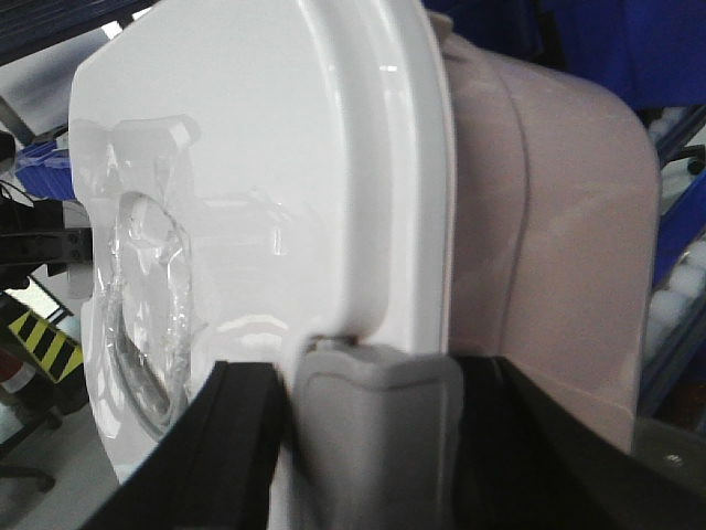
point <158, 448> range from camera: 0.080 m
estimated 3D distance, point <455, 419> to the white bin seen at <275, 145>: 0.059 m
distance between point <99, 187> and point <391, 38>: 0.152 m
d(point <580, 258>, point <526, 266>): 0.019 m
